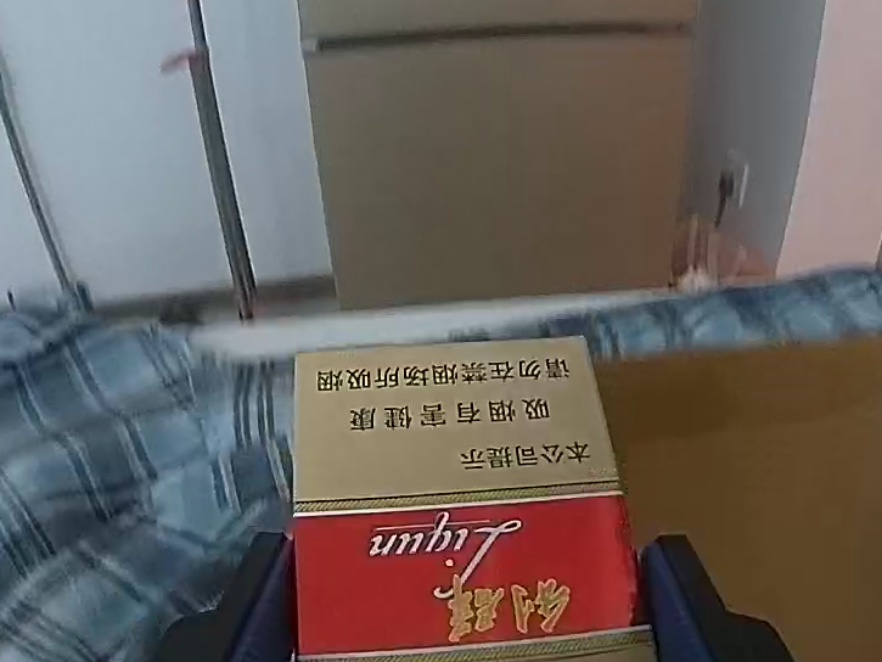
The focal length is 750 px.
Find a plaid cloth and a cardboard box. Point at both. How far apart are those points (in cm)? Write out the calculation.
Plaid cloth: at (62, 481), depth ≈ 24.7 cm
Cardboard box: at (475, 651), depth ≈ 10.4 cm
Difference across the image ≈ 15.3 cm
Depth difference = 24.7 − 10.4 = 14.3 cm
Distance = √(difference across the image² + depth difference²) = √(15.3² + 14.3²) = 20.9 cm
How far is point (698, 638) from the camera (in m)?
0.090
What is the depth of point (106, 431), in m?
0.280
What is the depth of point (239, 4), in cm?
124.7
